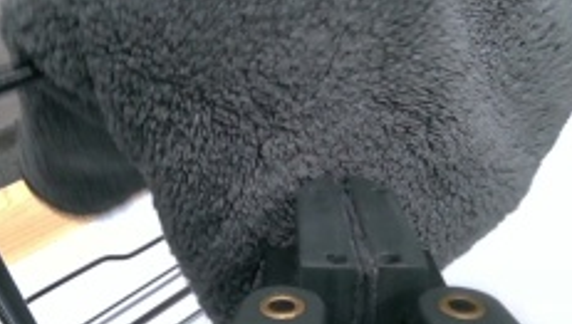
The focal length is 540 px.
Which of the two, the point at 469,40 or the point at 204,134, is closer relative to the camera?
the point at 204,134

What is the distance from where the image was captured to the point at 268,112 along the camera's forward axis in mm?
101

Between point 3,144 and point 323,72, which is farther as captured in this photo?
point 3,144

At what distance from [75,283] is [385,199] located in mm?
320

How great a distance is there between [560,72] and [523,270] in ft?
0.996

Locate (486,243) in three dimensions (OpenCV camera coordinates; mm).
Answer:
(158, 65, 421)

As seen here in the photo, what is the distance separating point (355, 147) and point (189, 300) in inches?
11.19

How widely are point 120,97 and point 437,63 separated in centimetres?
6.6

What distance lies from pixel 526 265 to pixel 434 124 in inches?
13.51

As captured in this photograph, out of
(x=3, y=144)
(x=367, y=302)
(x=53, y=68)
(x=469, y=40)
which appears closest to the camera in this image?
(x=367, y=302)

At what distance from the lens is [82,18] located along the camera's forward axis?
0.097 m

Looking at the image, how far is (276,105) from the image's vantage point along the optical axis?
102 millimetres

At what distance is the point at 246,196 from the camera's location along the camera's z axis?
97 millimetres

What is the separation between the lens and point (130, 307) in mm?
351

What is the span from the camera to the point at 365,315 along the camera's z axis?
3.04 inches

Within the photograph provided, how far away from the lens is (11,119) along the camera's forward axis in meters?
1.447

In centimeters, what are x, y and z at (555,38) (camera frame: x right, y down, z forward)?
(6.9, -3.2, 13.9)

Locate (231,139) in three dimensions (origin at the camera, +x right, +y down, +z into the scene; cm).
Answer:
(-1.0, -0.4, 9.9)

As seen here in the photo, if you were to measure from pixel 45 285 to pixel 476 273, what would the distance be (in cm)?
30.8

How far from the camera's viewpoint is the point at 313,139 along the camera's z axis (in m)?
0.102

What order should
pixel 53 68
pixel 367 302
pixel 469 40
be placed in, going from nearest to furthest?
pixel 367 302
pixel 53 68
pixel 469 40

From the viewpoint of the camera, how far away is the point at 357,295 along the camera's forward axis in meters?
0.077

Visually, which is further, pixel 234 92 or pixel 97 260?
pixel 97 260
